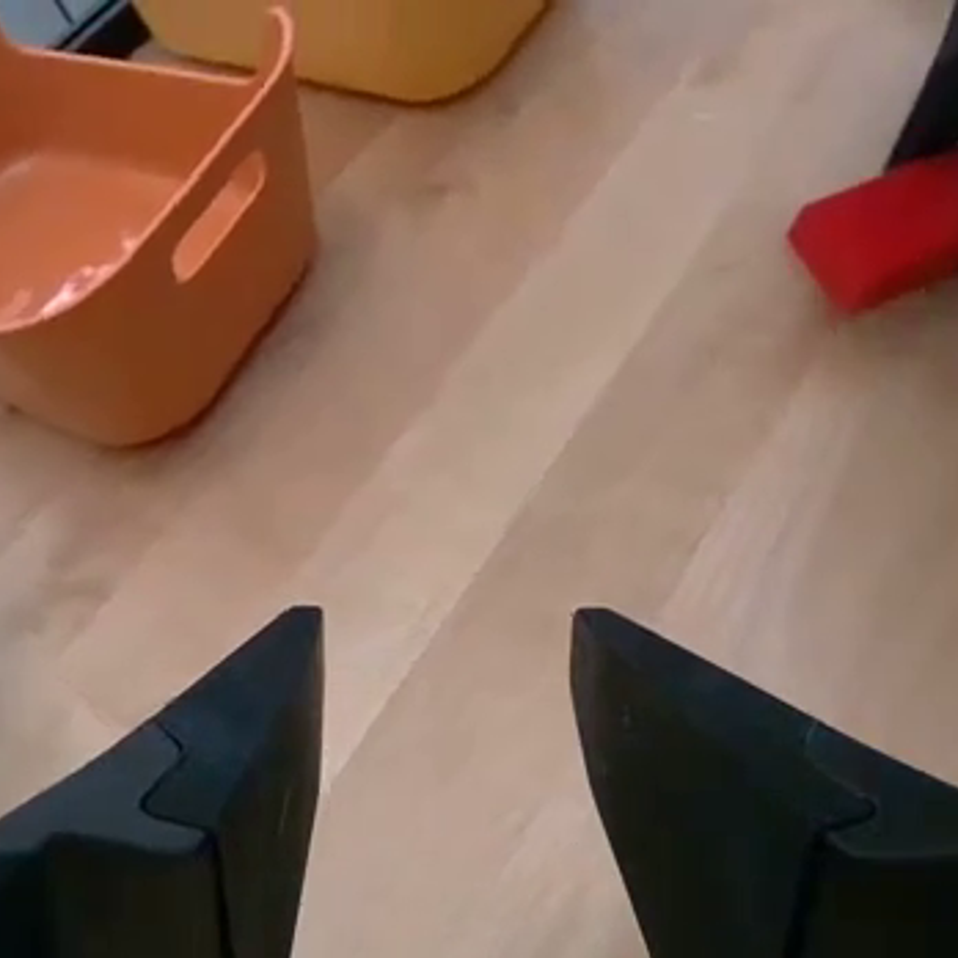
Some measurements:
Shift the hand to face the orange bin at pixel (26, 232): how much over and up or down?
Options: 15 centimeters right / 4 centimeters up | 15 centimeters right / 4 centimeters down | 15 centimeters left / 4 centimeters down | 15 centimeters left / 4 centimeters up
15 centimeters left / 4 centimeters up
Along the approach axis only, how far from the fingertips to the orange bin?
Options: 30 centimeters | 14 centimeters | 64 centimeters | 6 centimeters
30 centimeters
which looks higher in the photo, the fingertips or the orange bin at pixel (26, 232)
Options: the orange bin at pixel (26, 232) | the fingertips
the orange bin at pixel (26, 232)
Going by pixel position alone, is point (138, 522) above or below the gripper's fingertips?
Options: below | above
above
